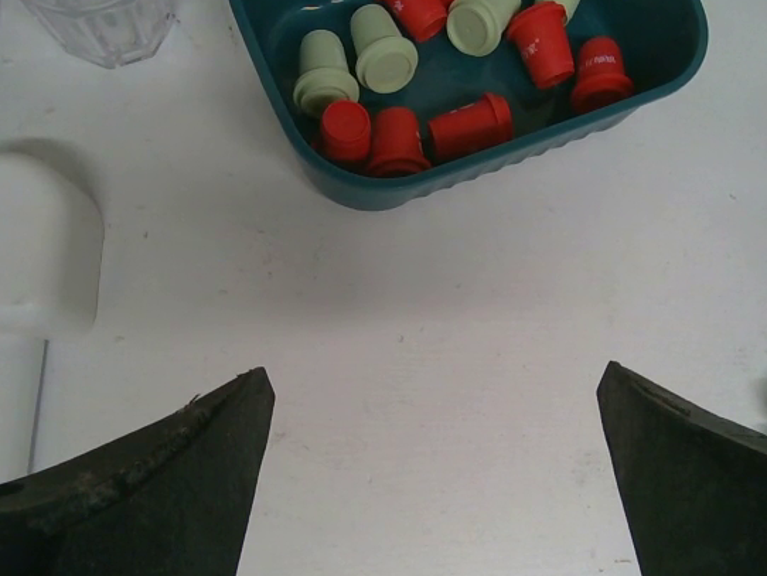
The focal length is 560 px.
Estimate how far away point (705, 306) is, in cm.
33.9
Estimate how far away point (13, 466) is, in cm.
26.1
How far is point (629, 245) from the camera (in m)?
0.340
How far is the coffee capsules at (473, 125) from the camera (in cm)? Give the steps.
Physical size ≈ 4.7 cm
Edge pixels: (432, 141), (512, 111)
Apparent size = √((512 - 432)² + (141 - 111)²) = 85 px
Depth = focal length × physical size / apparent size = 560 × 4.7 / 85 = 31.0 cm
